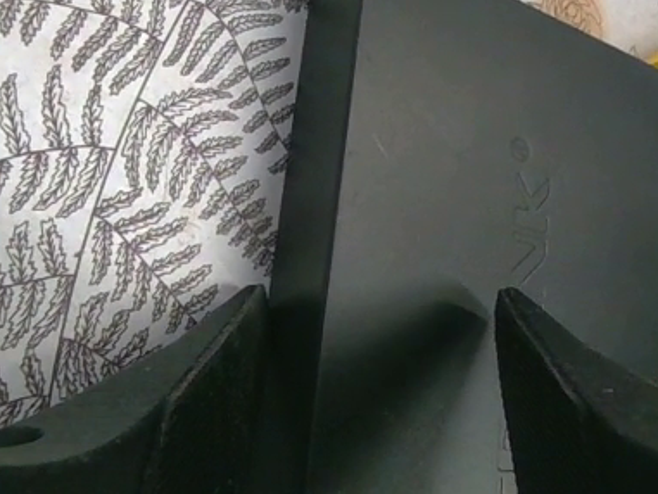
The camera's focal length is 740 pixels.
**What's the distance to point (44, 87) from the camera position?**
Approximately 5.5 inches.

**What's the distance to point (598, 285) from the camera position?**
Approximately 6.6 inches.

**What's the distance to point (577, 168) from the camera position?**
Approximately 6.6 inches.

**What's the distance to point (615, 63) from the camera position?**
Approximately 7.1 inches.

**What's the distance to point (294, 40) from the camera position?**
Approximately 6.5 inches.

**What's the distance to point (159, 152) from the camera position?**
Approximately 5.9 inches.

